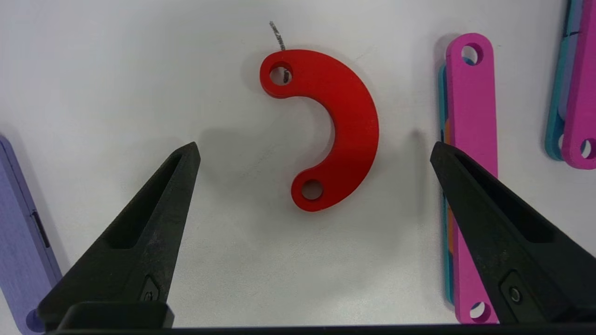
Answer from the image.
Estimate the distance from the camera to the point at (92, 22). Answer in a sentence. In camera coordinates, the point at (92, 22) has a depth of 0.125 m.
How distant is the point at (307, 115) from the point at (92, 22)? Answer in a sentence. The point at (92, 22) and the point at (307, 115) are 0.099 m apart.
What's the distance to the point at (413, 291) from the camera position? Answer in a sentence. The depth of the point at (413, 291) is 0.141 m.
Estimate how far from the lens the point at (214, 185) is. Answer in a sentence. The point at (214, 185) appears at a camera distance of 0.132 m.
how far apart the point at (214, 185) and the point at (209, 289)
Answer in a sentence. distance from the point at (214, 185) to the point at (209, 289) is roughly 0.047 m
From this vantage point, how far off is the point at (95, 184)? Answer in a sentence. From the viewpoint of this photo, the point at (95, 184) is 0.128 m away.
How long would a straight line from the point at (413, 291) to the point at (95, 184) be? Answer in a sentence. The distance of the point at (413, 291) from the point at (95, 184) is about 0.151 m.
